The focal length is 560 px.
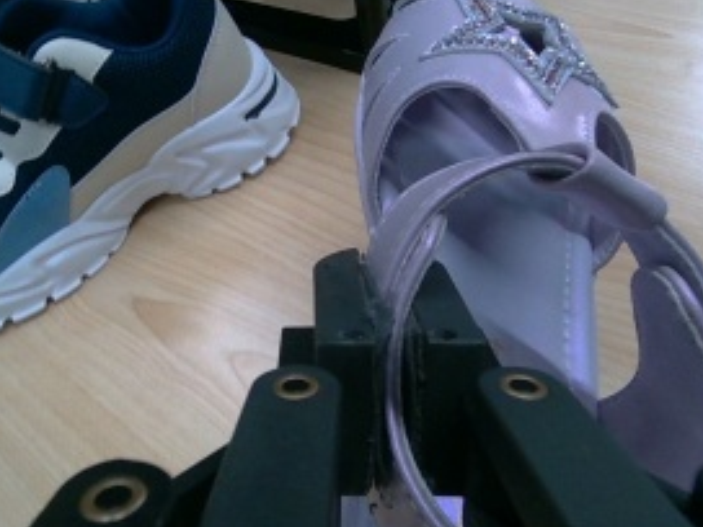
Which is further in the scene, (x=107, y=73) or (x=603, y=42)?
(x=603, y=42)

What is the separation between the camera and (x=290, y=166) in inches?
11.23

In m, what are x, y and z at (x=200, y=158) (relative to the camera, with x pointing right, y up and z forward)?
(-0.072, 0.050, 0.263)

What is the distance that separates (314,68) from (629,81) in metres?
0.173

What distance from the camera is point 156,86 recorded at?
0.230 m

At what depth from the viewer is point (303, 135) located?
0.982ft

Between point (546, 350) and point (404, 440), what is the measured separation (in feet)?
0.150

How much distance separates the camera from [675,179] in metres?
0.251

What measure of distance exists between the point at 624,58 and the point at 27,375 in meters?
0.332

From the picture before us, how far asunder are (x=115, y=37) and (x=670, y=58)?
283 millimetres

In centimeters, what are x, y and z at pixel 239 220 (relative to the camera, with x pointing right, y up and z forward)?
(-5.4, 2.0, 26.6)

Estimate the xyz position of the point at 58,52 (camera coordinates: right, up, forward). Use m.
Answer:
(-0.111, 0.080, 0.207)

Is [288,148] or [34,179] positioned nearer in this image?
[34,179]

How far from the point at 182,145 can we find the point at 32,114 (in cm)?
6.6

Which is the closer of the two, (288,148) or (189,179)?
(189,179)

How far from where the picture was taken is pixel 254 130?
0.889 ft

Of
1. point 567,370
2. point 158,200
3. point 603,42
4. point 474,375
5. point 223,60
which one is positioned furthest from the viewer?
point 603,42

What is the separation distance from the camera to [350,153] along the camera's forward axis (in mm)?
286

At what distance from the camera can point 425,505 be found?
0.081m

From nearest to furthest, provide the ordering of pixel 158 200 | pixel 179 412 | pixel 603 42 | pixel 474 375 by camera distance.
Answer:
1. pixel 474 375
2. pixel 179 412
3. pixel 158 200
4. pixel 603 42

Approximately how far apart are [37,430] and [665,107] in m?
0.316

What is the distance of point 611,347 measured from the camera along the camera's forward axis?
0.675 ft

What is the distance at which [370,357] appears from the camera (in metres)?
0.077
